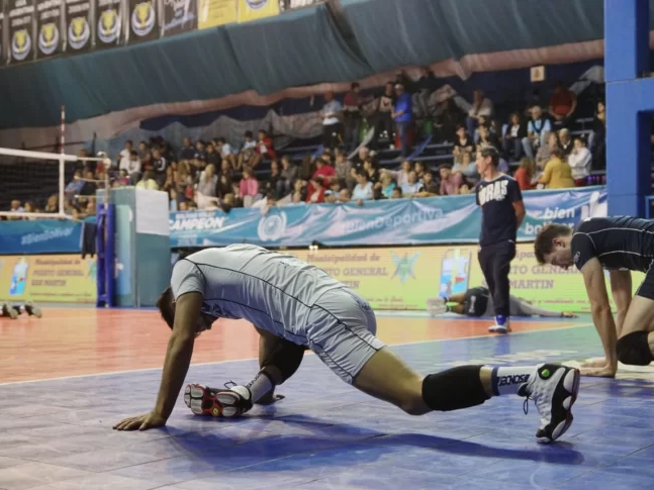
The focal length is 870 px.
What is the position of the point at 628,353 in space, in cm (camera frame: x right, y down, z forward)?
(174, 62, 500)

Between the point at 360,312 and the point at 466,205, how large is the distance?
10.2 m

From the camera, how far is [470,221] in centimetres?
1363

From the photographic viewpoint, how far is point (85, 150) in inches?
949

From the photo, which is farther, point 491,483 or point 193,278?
point 193,278

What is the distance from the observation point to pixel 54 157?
1500 centimetres

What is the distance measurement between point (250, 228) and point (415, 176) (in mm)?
3260

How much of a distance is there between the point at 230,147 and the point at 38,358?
16.5 m

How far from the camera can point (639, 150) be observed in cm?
745

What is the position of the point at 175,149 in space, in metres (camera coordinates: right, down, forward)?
(-4.20, -2.66, 24.10)

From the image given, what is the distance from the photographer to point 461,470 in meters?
2.96

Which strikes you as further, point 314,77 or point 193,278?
point 314,77

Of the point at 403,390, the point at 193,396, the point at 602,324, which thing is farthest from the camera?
the point at 602,324

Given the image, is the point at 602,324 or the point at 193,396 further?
the point at 602,324

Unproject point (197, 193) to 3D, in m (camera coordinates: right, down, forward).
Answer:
(-2.79, -1.11, 18.79)

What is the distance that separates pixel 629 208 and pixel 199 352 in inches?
153

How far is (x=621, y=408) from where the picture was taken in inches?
167

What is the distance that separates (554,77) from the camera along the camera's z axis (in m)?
17.6

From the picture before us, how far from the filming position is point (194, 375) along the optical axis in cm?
571

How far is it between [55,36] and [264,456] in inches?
897

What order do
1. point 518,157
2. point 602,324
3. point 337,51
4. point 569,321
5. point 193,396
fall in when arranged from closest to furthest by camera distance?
point 193,396
point 602,324
point 569,321
point 518,157
point 337,51

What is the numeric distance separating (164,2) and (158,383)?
17679 mm

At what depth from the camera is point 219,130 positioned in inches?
914
